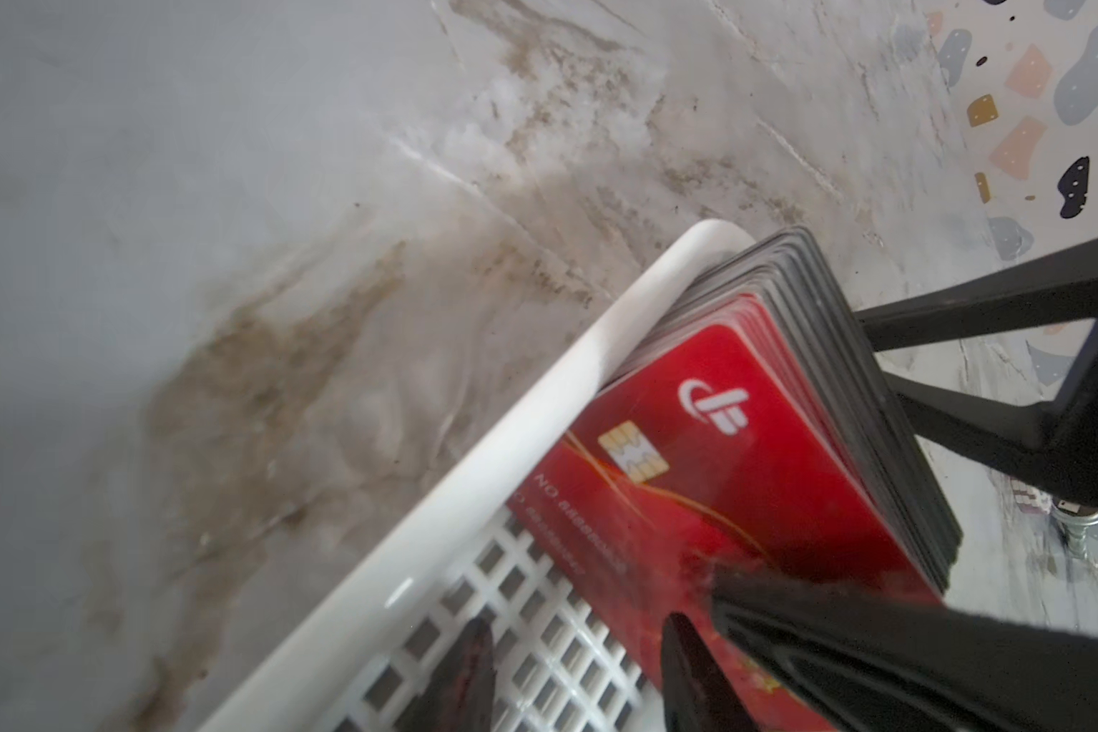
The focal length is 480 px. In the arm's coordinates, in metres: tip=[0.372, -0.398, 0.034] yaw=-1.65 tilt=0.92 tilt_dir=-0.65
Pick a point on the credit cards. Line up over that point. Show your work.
Credit cards: pixel (715, 489)
Going straight down, the gripper lands at: (544, 629)
Gap right in the image: about 0.007 m
Gap up in the image: about 0.027 m
Image right, in the arm's axes = (cos(yaw), sin(yaw)) = (cos(-1.65), sin(-1.65)) = (-0.079, -0.997)
Image up, in the arm's axes = (-sin(yaw), cos(yaw)) = (0.997, -0.079)
Move = gap right * image right + gap up * image up = 0.007 * (-0.079, -0.997) + 0.027 * (0.997, -0.079) = (0.026, -0.009) m
Target = tip + move = (0.372, -0.398) + (0.026, -0.009) = (0.398, -0.407) m
Length of the move = sqrt(0.026^2 + (-0.009)^2) = 0.028 m
Lined up to begin with (within 0.02 m)? 0.028 >= 0.02, so no
